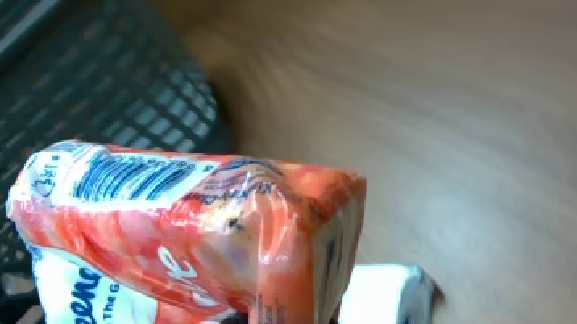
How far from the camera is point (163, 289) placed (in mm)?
98

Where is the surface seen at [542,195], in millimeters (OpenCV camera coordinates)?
(193, 26, 398)

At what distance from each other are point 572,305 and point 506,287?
0.144ft

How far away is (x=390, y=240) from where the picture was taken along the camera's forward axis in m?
0.453

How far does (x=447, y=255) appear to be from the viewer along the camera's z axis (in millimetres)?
416

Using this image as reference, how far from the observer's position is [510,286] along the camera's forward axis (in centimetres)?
37.5

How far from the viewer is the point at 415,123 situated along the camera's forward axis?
50.9 cm

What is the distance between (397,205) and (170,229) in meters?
0.401

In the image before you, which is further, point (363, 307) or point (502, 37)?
point (502, 37)

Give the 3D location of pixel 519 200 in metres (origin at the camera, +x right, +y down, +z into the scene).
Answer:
(0.179, 0.030, 0.406)

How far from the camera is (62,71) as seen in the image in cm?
51.1

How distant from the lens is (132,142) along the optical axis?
593 mm

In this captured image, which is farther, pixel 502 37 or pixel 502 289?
pixel 502 37

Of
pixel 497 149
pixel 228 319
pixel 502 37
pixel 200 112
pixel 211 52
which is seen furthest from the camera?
pixel 211 52

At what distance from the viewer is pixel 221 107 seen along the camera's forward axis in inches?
28.61

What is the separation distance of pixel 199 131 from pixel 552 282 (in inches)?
16.08

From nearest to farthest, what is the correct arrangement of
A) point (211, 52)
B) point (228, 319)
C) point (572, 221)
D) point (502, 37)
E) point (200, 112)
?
point (228, 319)
point (572, 221)
point (502, 37)
point (200, 112)
point (211, 52)

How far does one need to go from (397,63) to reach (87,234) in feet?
1.680

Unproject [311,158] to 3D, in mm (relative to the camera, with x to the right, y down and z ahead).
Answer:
(25, -4, 564)

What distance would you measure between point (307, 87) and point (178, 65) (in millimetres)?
157

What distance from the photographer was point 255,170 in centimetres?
8.9

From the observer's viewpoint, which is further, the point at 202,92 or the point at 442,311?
the point at 202,92
